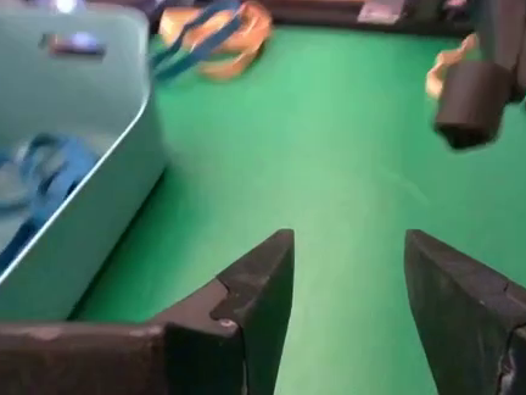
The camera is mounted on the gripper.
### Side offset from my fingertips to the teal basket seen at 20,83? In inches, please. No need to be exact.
10 in left

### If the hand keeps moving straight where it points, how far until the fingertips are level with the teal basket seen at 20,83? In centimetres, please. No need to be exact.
25 cm

